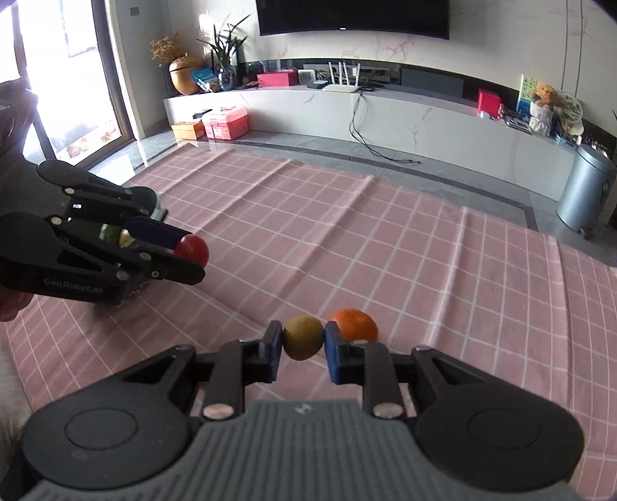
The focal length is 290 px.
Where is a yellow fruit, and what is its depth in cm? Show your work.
Location: (303, 333)
Edge pixels: (303, 315), (303, 359)
Size in the image = 359 − 315 = 44 px
Actual size ≈ 2.3 cm
Distance from the camera = focal length × actual size / size in the image = 290 × 2.3 / 44 = 15.2 cm
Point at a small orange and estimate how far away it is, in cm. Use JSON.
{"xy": [356, 324], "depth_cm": 24.3}
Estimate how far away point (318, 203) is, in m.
0.447
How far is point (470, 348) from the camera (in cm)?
25.0
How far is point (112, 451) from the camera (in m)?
0.035
